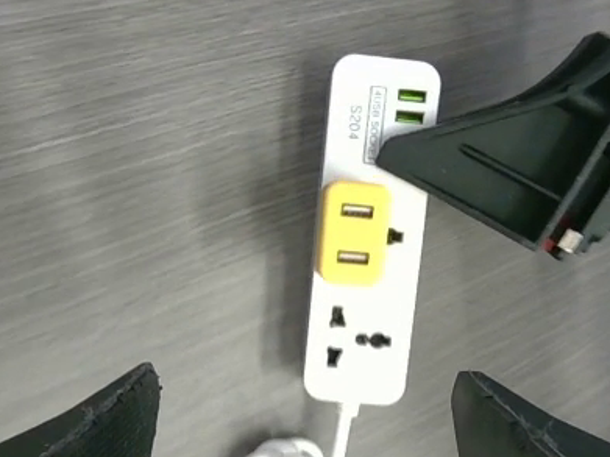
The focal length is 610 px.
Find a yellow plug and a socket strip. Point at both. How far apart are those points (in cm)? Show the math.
Yellow plug: pixel (356, 208), depth ≈ 23.7 cm
Socket strip: pixel (383, 99), depth ≈ 27.2 cm
Difference in the image plane ≈ 5.6 cm
Depth difference = 27.2 - 23.7 = 3.5 cm
Distance = √(difference in the image plane² + depth difference²) = √(5.6² + 3.5²) = 6.6 cm
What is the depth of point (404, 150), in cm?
26.7
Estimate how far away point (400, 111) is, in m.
0.273
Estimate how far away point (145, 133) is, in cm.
26.2
